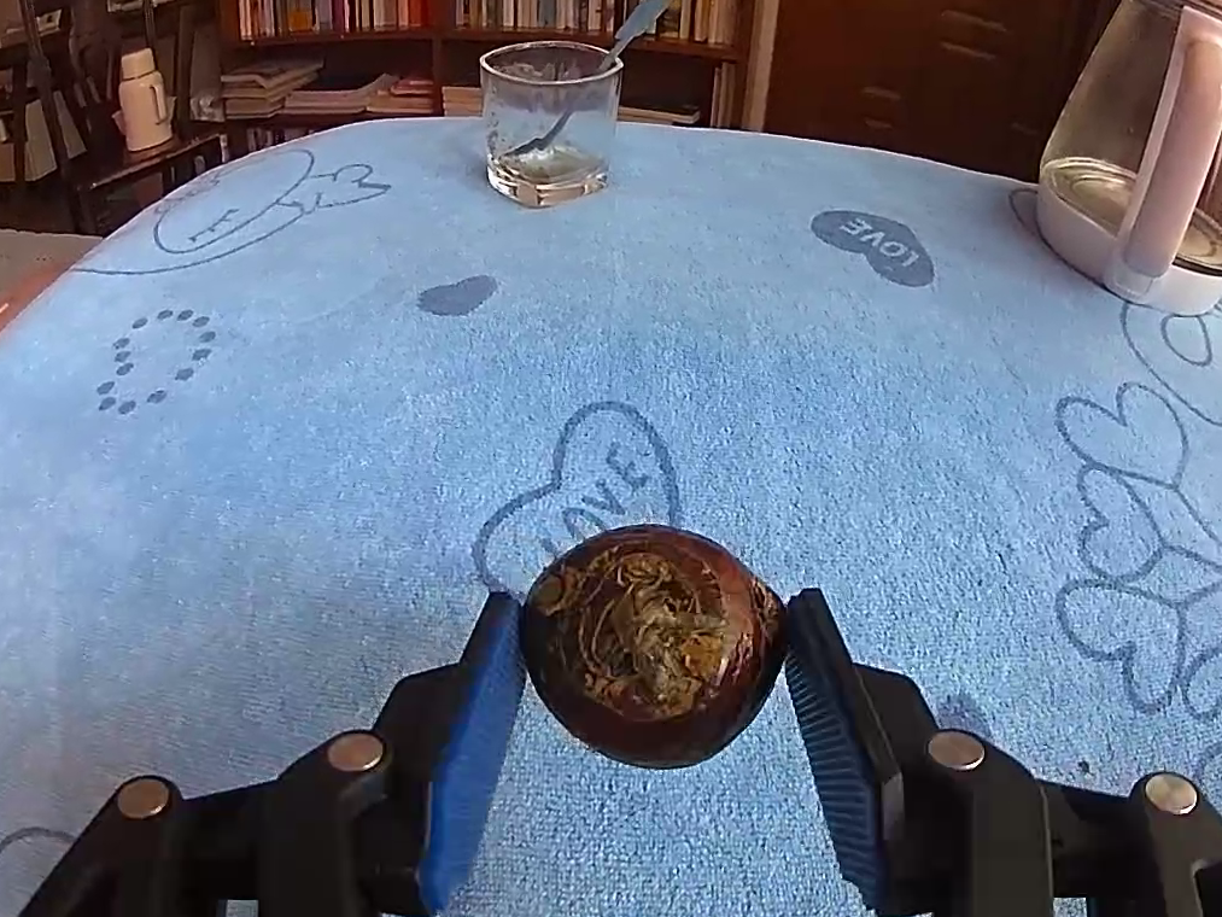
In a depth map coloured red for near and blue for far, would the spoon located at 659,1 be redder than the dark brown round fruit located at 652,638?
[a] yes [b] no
b
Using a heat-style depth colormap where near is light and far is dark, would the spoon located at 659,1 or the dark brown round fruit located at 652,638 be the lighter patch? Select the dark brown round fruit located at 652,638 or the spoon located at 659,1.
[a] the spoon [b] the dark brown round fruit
b
